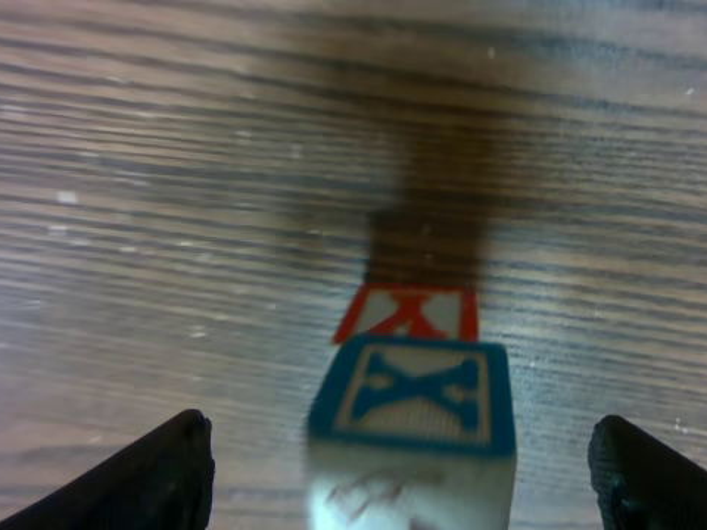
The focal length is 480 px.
jaw tip to the pale hammer-printed wooden cube at (411, 424) distance (millimetres): 27
